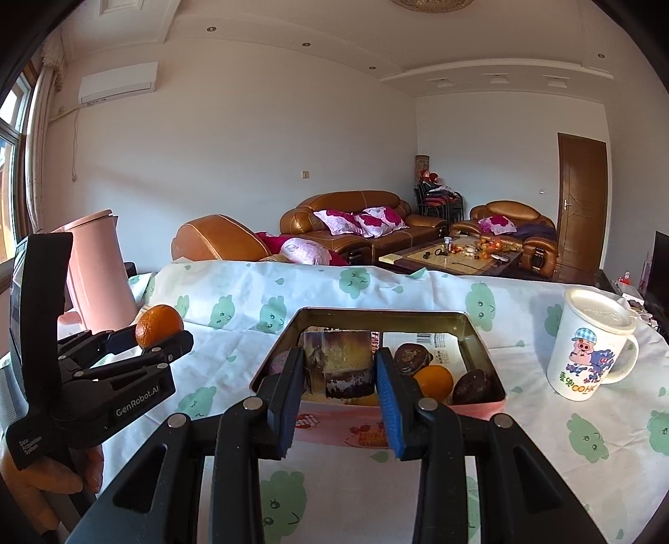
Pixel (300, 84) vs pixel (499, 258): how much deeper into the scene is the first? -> around 70 cm
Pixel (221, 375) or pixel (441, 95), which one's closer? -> pixel (221, 375)
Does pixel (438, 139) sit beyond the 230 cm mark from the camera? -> yep
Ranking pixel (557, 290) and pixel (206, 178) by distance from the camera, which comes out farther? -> pixel (206, 178)
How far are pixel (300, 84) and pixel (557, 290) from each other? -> around 331 cm
